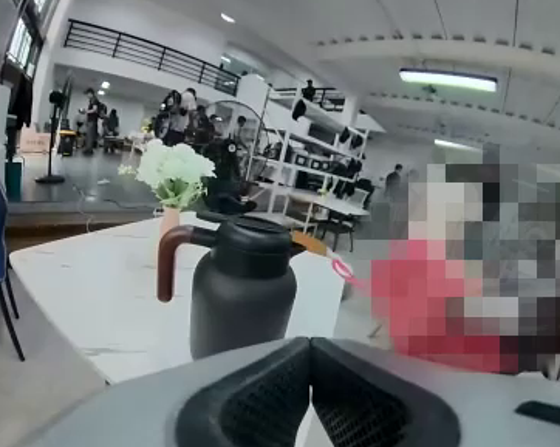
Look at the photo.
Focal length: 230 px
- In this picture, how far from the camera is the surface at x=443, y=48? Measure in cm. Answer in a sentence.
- In this image, the depth of the surface at x=443, y=48 is roughly 189.1 centimetres.
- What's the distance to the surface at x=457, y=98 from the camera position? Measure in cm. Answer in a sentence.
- The distance between the lens and the surface at x=457, y=98 is 295.5 centimetres.
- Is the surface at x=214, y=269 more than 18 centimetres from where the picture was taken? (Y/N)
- Y
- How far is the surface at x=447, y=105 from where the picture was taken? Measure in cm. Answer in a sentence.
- In camera coordinates, the surface at x=447, y=105 has a depth of 328.2 centimetres.
